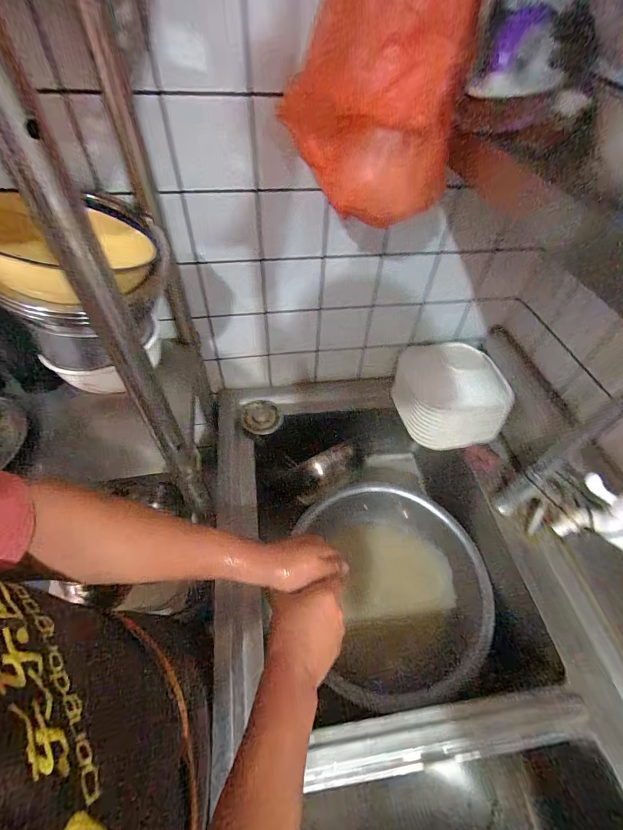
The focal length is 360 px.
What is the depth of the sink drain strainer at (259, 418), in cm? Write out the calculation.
Endpoints: (240, 418), (283, 418)
True size ≈ 8.9 cm
Apparent size = 283 - 240 = 43 px
Depth = focal length * true size / apparent size = 360 * 8.9 / 43 = 74.5 cm
